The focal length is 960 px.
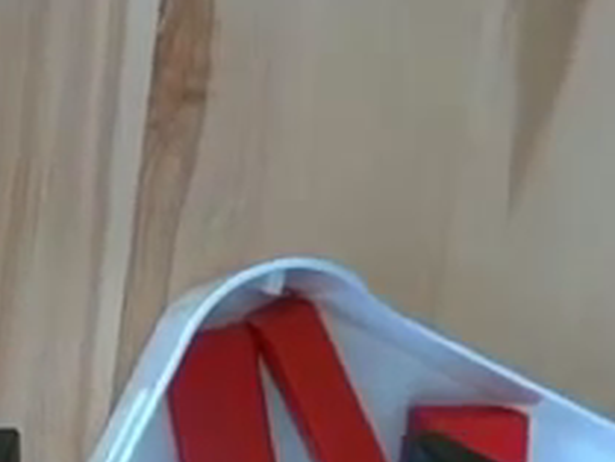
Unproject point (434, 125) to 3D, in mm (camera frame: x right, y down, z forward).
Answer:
(33, -29, 278)

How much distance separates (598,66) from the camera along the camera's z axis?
290mm

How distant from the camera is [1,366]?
9.78 inches

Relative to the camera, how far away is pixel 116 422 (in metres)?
0.248

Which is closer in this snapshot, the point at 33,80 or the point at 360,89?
the point at 33,80

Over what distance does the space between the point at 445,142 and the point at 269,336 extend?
2.97 inches

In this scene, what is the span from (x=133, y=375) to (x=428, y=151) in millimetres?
103

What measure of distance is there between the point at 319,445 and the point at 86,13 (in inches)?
5.14

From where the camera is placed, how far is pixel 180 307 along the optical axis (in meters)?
0.256

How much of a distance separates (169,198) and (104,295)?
0.032m

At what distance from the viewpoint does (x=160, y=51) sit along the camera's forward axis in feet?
0.848

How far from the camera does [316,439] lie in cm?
25.4

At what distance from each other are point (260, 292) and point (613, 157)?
11.0 centimetres

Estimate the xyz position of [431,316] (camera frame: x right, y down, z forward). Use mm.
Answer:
(34, 25, 279)

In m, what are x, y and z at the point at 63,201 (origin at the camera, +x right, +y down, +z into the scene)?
(-0.066, -0.008, 0.252)

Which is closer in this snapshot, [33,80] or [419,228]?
[33,80]

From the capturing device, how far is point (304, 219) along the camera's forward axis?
27.0 cm

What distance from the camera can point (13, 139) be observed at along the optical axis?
9.79 inches

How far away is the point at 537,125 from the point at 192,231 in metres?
0.102

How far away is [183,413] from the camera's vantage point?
0.818 ft
